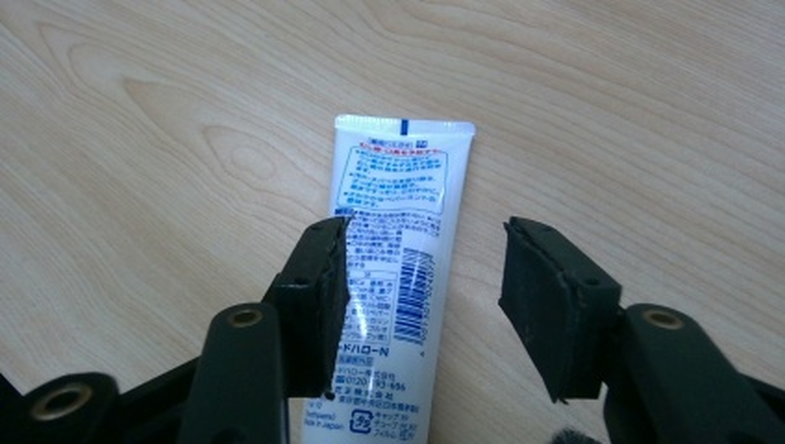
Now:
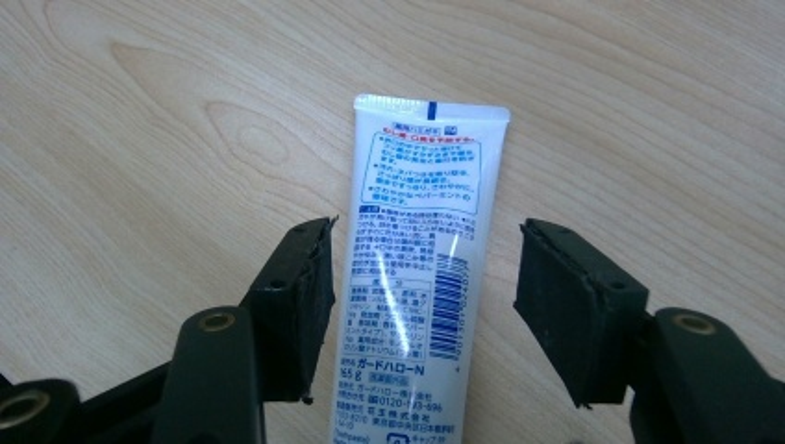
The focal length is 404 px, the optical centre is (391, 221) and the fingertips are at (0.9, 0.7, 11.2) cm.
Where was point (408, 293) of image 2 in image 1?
[375, 282]
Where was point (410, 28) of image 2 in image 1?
[386, 59]
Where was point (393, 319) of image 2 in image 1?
[361, 306]
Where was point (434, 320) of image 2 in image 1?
[399, 307]
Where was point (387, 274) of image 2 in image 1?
[357, 267]
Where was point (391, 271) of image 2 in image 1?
[361, 263]
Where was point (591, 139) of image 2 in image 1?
[551, 149]
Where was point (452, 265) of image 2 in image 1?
[417, 258]
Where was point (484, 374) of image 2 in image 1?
[456, 368]
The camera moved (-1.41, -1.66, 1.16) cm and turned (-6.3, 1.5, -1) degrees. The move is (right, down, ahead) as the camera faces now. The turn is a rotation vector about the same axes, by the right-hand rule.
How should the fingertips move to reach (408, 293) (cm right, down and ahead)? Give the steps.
In image 1: (375, 282)
Lens distortion: small
With the camera's turn undone = (375, 282) rotated by (6.3, -1.5, 1) degrees = (364, 237)
Parallax in y = 237 - 293 = -56 px
Pixels from centre = 237 - 221 = 16 px
Depth = (focal length × move down - pixels from centre × move ahead) / parallax = (404 × (-1.66) - 16 × 1.16) / (-56) = (-670.64 - 18.56) / (-56) = -689.2 / (-56) = 12.3 cm
Right of the camera = (x - centre x) × depth / focal length = (408 - 391) × 12.3 / 404 = 0.5 cm
Down from the camera = (y - centre y) × depth / focal length = (293 - 221) × 12.3 / 404 = 2.2 cm
From the fingertips = (right, down, depth) - fingertips = (0.5, 2.2, 12.3) - (0.9, 0.7, 11.2) = (-0.4, 1.5, 1.1) cm
Between the fingers? maybe
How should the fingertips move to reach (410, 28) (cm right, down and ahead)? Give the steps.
In image 1: (386, 59)
Lens distortion: small
With the camera's turn undone = (386, 59) rotated by (6.3, -1.5, 1) degrees = (378, 5)
Parallax in x = 378 - 410 = -32 px
Pixels from centre = 378 - 391 = -13 px
Depth = (focal length × move right - pixels from centre × move ahead) / parallax = (404 × (-1.41) - (-13) × 1.16) / (-32) = (-569.64 - (-15.08)) / (-32) = -554.56 / (-32) = 17.3 cm
Right of the camera = (x - centre x) × depth / focal length = (410 - 391) × 17.3 / 404 = 0.8 cm
Down from the camera = (y - centre y) × depth / focal length = (28 - 221) × 17.3 / 404 = -8.3 cm
From the fingertips = (right, down, depth) - fingertips = (0.8, -8.3, 17.3) - (0.9, 0.7, 11.2) = (-0.1, -9.0, 6.1) cm
Between the fingers? no
